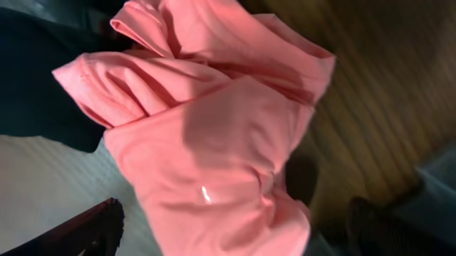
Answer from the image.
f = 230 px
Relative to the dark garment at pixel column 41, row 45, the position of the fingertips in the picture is lower.
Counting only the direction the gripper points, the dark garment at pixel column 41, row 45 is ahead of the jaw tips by 6.6 cm.
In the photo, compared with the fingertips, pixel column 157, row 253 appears lower.
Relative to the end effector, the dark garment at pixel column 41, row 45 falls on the left.
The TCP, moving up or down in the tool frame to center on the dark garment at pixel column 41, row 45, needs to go 5.8 cm up.
